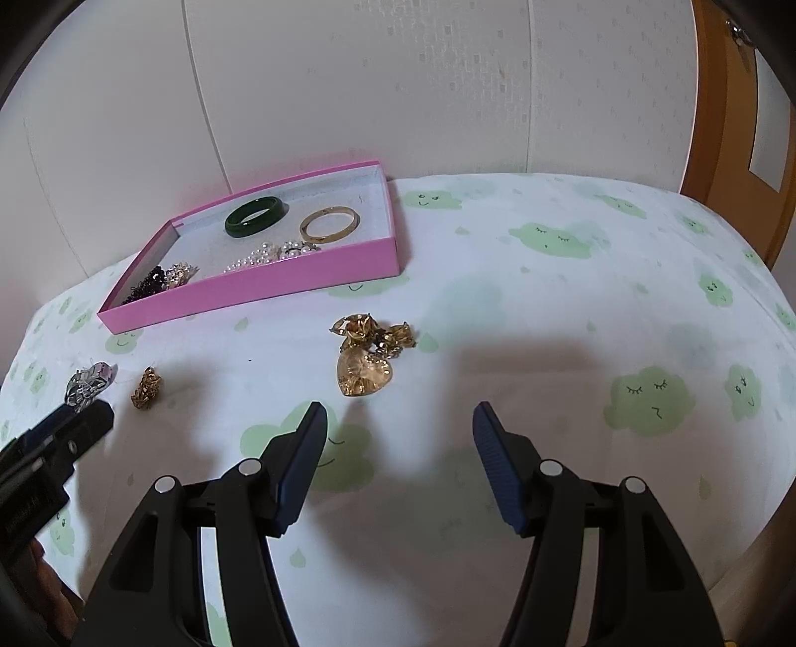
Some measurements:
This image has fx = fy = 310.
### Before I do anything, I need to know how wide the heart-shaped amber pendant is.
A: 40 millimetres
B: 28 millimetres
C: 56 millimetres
B

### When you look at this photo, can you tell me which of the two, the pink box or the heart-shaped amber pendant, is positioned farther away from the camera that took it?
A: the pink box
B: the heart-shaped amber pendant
A

